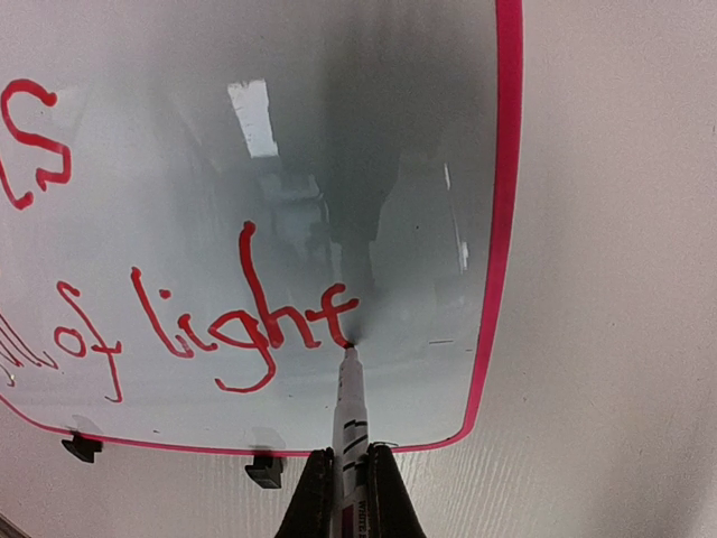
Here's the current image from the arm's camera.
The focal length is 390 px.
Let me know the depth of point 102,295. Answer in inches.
5.1 in from the camera.
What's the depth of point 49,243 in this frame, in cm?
Close to 11.2 cm.
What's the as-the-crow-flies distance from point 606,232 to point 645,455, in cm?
I'd say 16.6 cm.
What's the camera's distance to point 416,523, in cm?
Roughly 6.2 cm from the viewpoint.
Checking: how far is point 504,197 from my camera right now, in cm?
10.0 cm.
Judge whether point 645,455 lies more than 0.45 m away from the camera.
no
